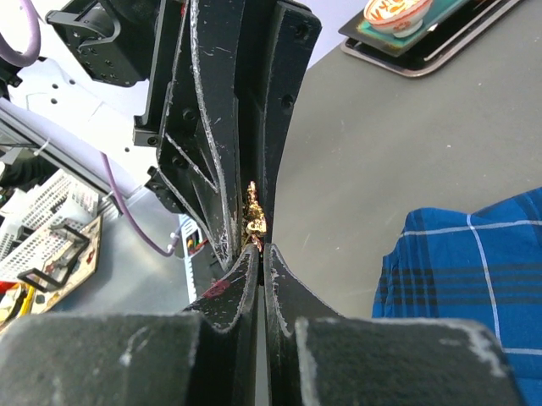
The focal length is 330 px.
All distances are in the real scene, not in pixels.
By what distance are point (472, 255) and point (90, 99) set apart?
47.5cm

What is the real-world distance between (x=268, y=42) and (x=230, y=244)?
9.3 centimetres

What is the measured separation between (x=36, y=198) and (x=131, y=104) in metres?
0.510

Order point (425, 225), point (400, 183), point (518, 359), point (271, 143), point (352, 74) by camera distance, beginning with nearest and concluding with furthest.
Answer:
point (271, 143) → point (518, 359) → point (425, 225) → point (400, 183) → point (352, 74)

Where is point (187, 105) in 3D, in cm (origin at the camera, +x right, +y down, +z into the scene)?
(-4.2, -5.1, 16.6)

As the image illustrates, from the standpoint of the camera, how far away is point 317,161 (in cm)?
52.7

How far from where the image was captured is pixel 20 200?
4.042 ft

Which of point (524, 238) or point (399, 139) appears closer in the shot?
point (524, 238)

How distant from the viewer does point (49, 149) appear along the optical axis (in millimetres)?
725

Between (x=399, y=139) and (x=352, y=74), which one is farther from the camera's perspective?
(x=352, y=74)

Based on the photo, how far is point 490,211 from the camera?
0.987 ft

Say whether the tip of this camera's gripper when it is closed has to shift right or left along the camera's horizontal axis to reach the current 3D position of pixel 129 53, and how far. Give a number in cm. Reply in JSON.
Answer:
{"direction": "left", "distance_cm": 9.8}

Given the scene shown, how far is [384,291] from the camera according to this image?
0.321 metres

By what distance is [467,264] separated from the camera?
0.983 feet

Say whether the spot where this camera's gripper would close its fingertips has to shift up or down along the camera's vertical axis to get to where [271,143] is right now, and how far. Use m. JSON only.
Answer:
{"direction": "up", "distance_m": 0.050}

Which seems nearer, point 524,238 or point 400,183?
point 524,238

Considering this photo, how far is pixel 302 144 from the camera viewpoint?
0.575 m

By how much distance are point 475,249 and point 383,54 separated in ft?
1.340

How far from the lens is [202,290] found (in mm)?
497

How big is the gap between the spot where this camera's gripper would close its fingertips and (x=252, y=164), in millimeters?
41

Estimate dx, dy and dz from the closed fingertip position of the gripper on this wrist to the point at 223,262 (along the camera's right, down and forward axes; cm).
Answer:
(-1.8, 0.6, 0.3)

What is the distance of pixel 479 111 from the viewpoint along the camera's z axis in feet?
1.343

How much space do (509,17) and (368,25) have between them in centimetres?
22.9

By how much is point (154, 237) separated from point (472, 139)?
575 mm

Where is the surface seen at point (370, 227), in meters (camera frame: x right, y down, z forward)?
(0.122, 0.026, 0.405)

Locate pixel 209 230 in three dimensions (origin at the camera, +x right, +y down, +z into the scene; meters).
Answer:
(-0.030, 0.012, 0.164)

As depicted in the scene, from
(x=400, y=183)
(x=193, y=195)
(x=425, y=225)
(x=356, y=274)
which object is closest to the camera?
(x=193, y=195)
